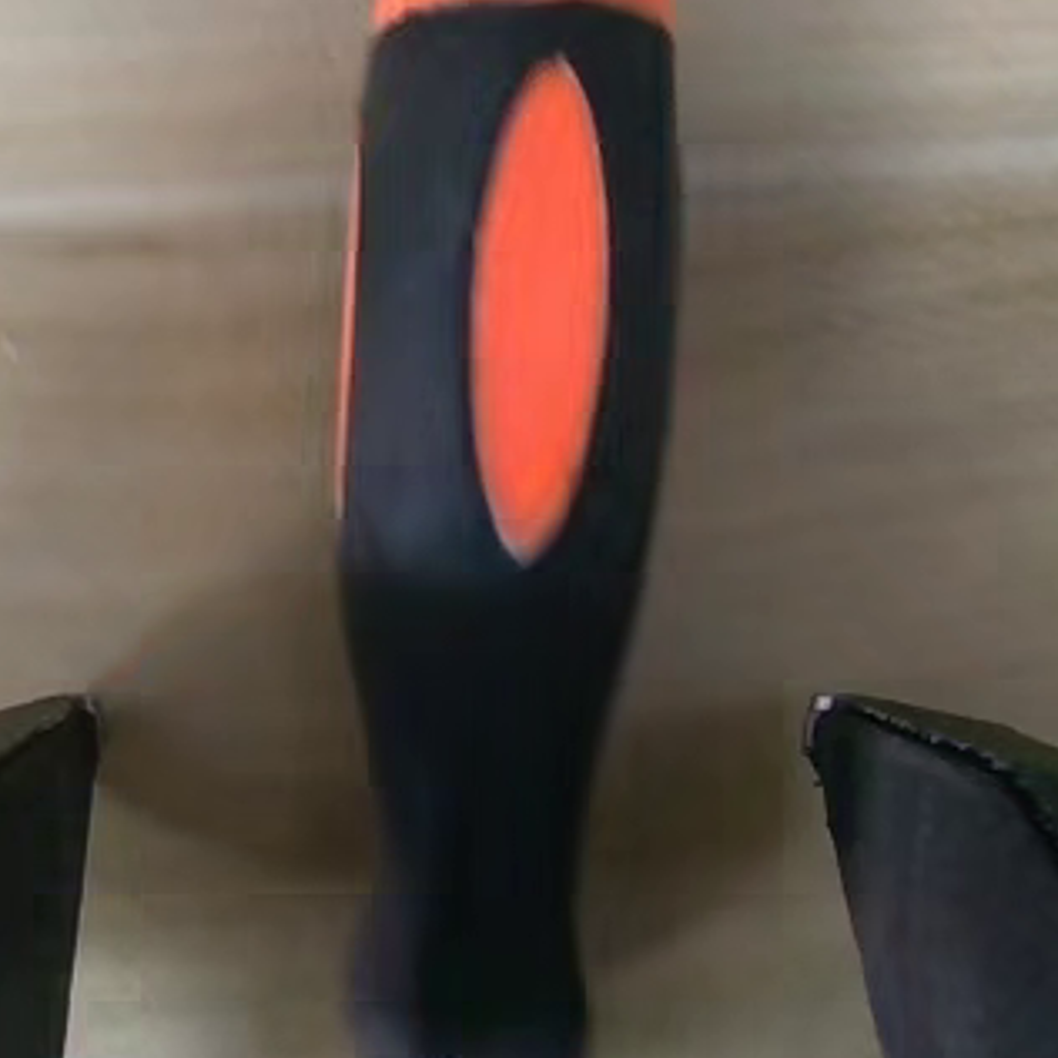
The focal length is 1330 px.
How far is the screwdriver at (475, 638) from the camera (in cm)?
9.7
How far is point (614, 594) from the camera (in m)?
0.093
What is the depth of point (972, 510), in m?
0.111
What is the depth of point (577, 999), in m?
0.098
